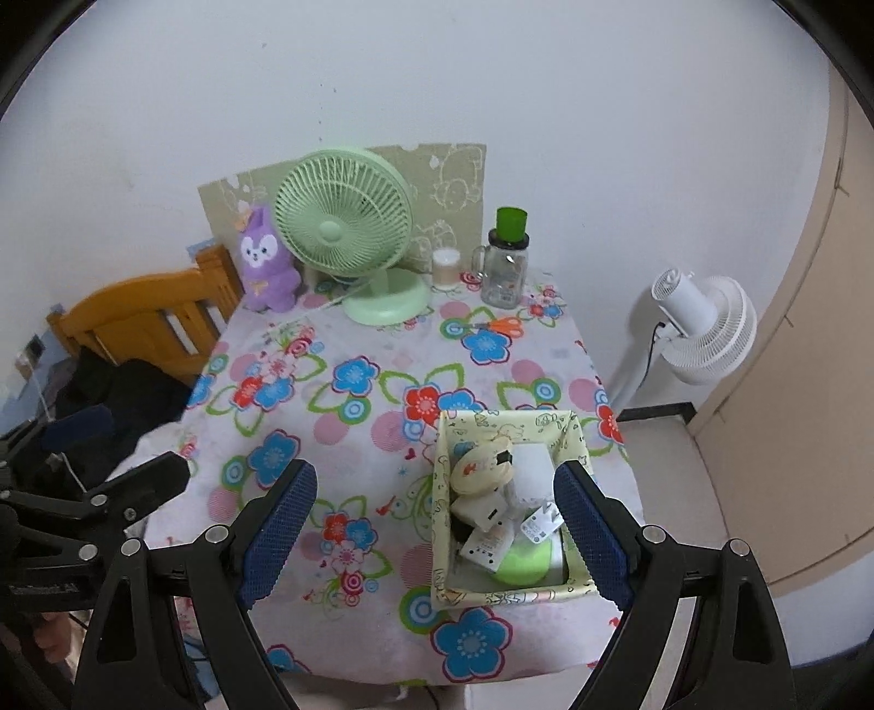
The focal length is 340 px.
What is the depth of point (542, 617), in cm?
28.2
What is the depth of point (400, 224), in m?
0.42
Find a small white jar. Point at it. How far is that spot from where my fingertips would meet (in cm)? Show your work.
Where the fingertips would meet: at (437, 466), depth ≈ 12.9 cm
Small white jar: at (446, 268), depth ≈ 62.2 cm
Ahead = object depth - fingertip depth = 62.2 - 12.9 = 49.3 cm
Right of the fingertips ≈ 2.1 cm
Down from the fingertips ≈ -23.8 cm
Straight-line distance = √(ahead² + right² + down²) = √(49.3² + 2.1² + (-23.8)²) = 54.8 cm
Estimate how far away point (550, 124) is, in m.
0.47
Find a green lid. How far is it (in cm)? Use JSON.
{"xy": [512, 223], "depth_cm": 49.9}
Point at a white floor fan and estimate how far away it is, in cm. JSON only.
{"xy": [705, 328], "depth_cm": 57.2}
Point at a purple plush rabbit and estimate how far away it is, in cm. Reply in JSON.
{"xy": [265, 262], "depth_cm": 56.7}
